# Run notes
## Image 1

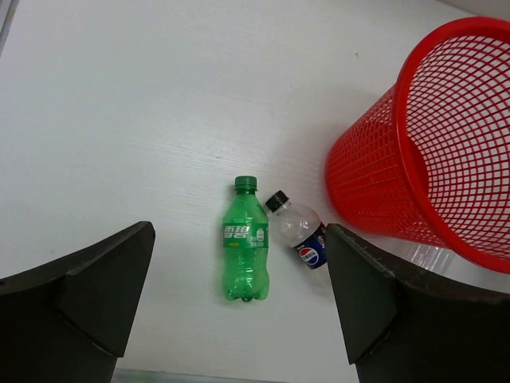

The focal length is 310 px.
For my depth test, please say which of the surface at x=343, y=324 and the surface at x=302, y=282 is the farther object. the surface at x=302, y=282
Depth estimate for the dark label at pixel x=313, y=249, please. 41.2 cm
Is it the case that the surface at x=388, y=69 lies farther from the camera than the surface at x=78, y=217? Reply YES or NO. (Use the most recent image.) YES
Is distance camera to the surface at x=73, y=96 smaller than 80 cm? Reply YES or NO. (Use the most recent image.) YES
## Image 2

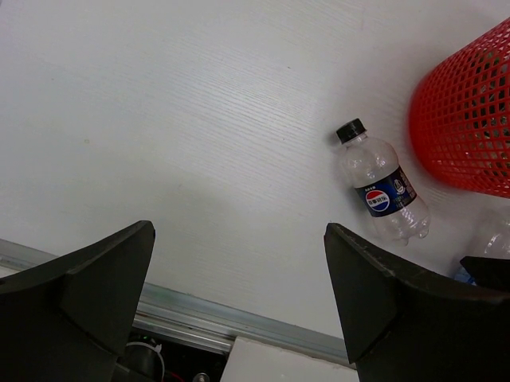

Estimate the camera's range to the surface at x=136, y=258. 13.0 cm
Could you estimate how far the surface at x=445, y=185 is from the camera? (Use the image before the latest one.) 47.8 cm
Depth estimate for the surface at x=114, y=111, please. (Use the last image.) 33.8 cm
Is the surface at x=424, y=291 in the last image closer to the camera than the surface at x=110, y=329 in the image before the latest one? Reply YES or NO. YES
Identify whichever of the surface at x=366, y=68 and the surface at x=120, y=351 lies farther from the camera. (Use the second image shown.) the surface at x=366, y=68
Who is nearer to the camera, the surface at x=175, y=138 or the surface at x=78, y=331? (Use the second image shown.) the surface at x=78, y=331
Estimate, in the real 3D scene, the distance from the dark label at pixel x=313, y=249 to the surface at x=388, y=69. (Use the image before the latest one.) 35.7 cm
